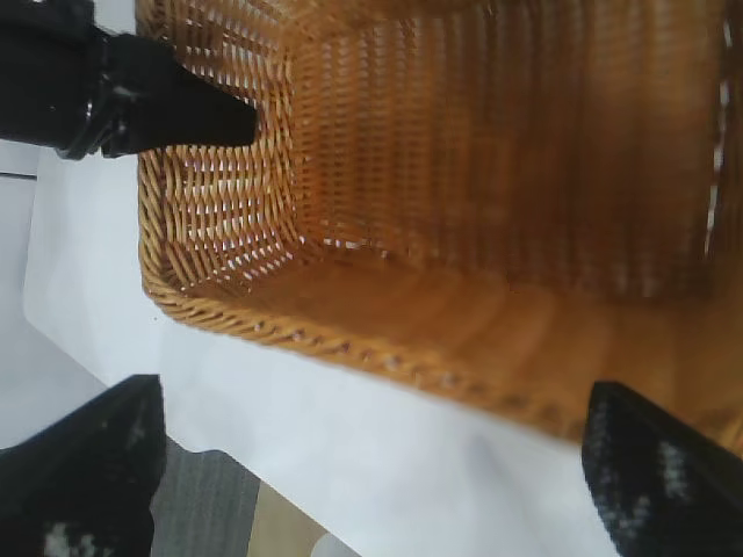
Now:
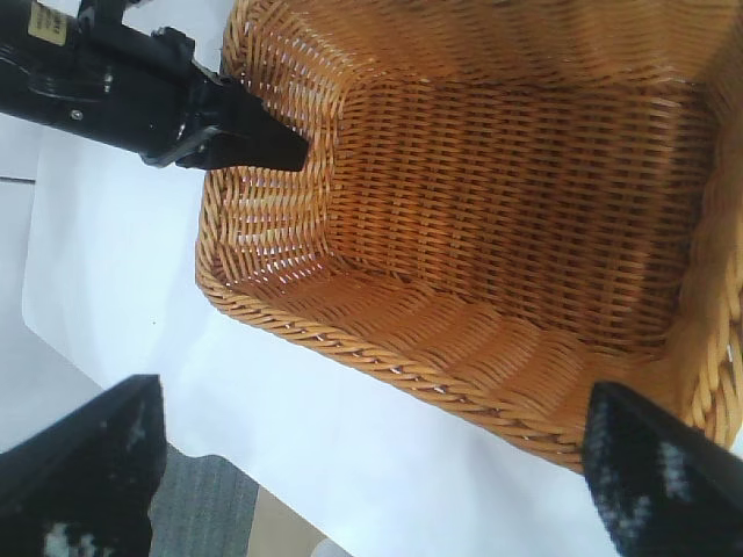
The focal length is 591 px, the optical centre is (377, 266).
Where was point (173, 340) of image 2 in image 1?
[174, 336]
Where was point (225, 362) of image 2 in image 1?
[226, 358]
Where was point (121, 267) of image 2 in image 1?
[122, 264]
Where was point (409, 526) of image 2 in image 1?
[408, 518]
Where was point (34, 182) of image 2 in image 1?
[35, 178]
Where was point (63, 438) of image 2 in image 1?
on the gripper
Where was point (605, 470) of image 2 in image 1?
on the gripper
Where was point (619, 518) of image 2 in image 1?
on the gripper
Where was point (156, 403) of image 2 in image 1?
on the gripper
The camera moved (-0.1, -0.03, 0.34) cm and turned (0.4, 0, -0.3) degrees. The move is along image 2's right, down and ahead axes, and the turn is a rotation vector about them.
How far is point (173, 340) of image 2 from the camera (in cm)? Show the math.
Same point in image 1: (174, 336)
Lens distortion: small
Without the rotation = (174, 336) rotated by (-0.4, 0, 0.3) degrees = (173, 339)
Parallax in y = 339 - 340 = -1 px, too small to triangulate
Estimated depth ≈ 52.5 cm
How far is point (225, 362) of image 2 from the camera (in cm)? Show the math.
Same point in image 1: (226, 358)
Lens distortion: small
Without the rotation = (226, 358) rotated by (-0.4, 0, 0.3) degrees = (225, 361)
Parallax in y = 361 - 362 = -1 px, too small to triangulate
Estimated depth ≈ 47.8 cm
